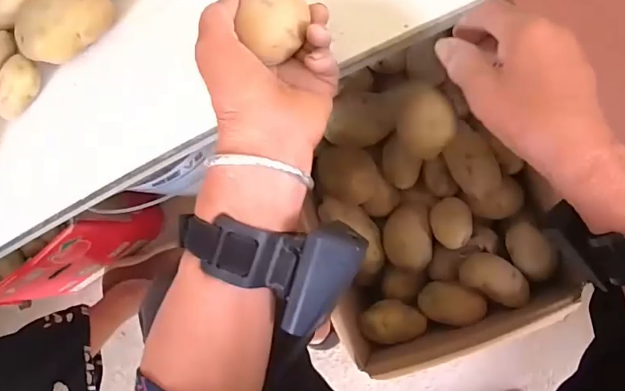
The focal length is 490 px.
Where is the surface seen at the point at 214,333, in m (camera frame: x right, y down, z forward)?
(-0.056, 0.079, 0.270)

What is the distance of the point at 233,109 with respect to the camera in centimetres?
27.3

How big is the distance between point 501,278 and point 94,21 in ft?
1.648

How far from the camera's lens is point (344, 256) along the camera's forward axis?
273 mm

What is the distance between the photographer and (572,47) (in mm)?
246

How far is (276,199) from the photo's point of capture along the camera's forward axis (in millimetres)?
281

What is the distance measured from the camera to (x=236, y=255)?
0.883 ft

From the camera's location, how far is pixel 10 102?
0.416 meters

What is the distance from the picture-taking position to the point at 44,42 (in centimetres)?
39.6

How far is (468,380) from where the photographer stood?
0.719 metres

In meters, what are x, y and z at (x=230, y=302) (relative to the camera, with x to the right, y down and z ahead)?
(-0.047, 0.061, 0.275)

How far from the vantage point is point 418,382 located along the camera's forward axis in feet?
2.412

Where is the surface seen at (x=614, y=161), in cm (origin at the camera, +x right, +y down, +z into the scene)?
(16.3, -1.6, 22.8)
